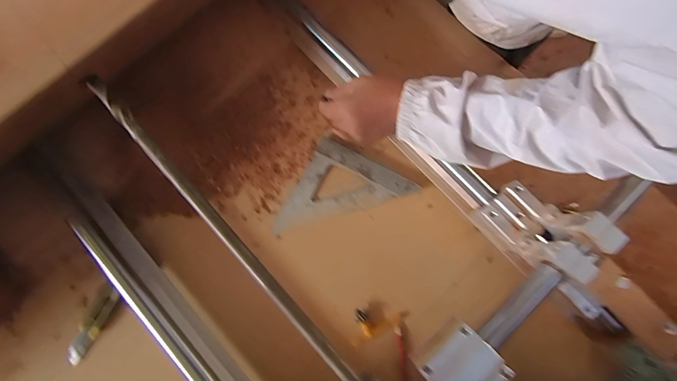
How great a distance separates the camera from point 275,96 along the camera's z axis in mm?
570

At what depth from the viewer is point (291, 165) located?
547mm

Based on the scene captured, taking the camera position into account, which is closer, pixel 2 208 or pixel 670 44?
pixel 670 44

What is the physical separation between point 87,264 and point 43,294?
0.226ft

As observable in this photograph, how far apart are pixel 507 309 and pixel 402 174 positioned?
25.4 centimetres

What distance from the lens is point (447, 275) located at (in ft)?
1.697

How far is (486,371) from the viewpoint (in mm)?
345

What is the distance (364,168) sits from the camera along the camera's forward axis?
1.746 ft

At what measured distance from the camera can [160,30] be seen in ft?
1.350

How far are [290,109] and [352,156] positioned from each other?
0.450ft

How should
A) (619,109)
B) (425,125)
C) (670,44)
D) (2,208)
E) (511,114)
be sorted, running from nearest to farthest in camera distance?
(670,44)
(619,109)
(511,114)
(425,125)
(2,208)

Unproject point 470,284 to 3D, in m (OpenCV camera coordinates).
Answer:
(0.202, 0.143, 0.507)

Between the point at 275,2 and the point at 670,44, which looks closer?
the point at 670,44

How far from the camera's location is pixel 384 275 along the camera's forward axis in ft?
1.754

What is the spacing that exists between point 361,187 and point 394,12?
1.050ft

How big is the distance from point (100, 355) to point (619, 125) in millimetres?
718

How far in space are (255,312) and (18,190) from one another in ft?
1.375

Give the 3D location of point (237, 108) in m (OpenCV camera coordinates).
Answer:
(-0.170, -0.138, 0.557)

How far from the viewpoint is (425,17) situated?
1.927ft

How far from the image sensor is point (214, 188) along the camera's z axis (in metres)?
0.534

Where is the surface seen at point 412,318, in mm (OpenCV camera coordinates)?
(112, 192, 499)

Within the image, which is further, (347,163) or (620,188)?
(347,163)

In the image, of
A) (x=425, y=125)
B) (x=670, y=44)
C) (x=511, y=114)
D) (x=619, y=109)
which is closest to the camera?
(x=670, y=44)
